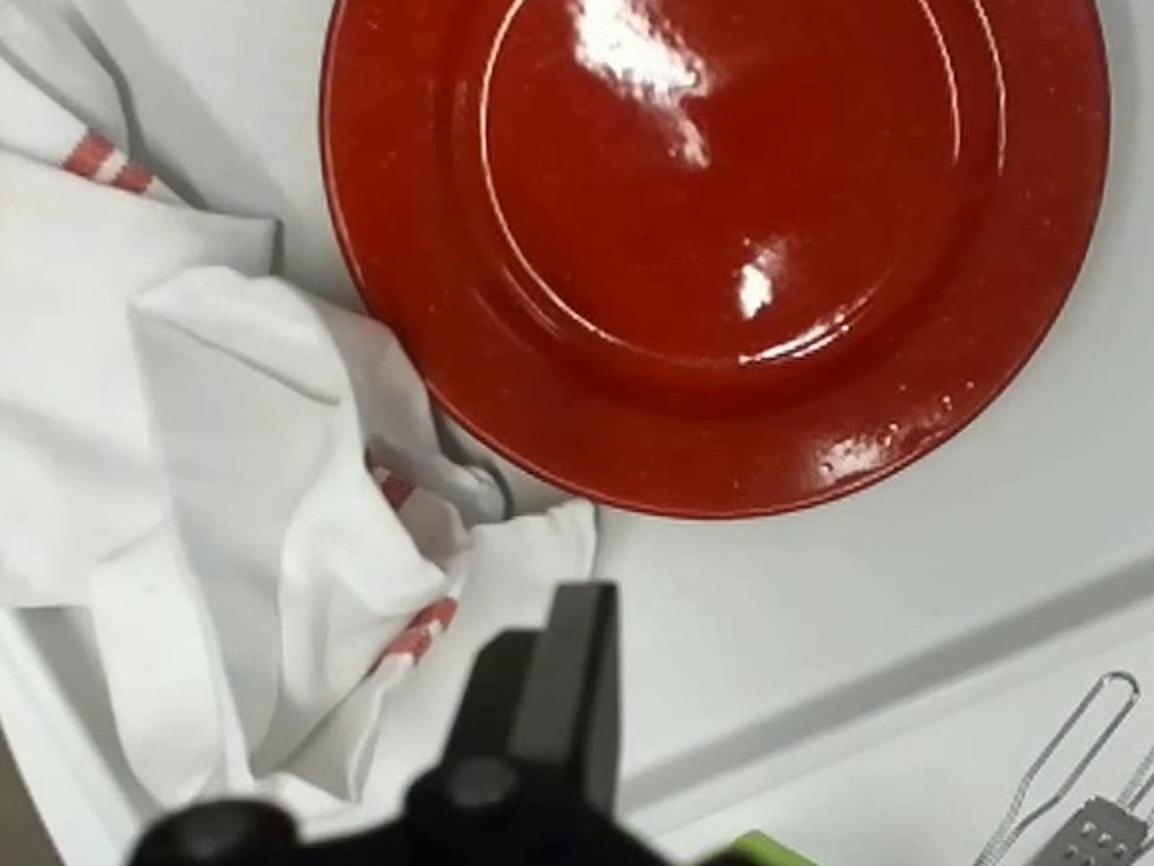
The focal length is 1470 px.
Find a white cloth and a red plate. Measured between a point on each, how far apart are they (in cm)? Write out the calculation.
White cloth: pixel (135, 439), depth ~ 49.2 cm
Red plate: pixel (721, 59), depth ~ 48.5 cm
Offset in the image plane ~ 23.3 cm
Depth offset = 49.2 - 48.5 = 0.7 cm
Total distance = sqrt(offset in the image plane**2 + depth offset**2) = sqrt(23.3**2 + 0.7**2) = 23.3 cm
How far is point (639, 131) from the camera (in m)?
0.492
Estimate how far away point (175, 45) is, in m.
0.497
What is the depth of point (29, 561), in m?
0.492
